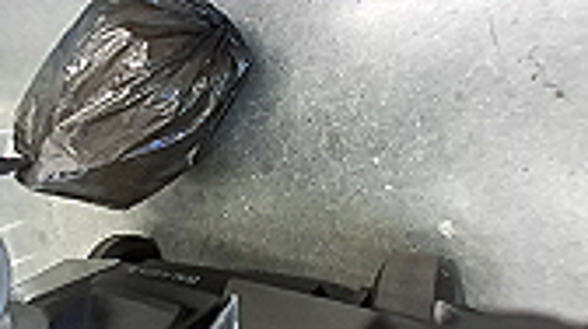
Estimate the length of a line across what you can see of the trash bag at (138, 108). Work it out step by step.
Actual span ≈ 21.0 cm
Edges: (52, 56), (202, 146)
Span in the image = √((202 − 52)² + (146 − 56)²) = 175 px
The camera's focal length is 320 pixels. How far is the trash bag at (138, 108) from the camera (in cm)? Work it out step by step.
Depth = focal length × actual span / span in the image = 320 × 21.0 / 175 = 38.4 cm
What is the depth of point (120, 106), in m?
0.366
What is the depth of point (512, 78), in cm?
32.5
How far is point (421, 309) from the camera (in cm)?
26.7
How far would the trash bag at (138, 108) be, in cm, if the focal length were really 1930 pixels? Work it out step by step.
Depth = focal length × actual span / span in the image = 1930 × 21.0 / 175 = 231.6 cm
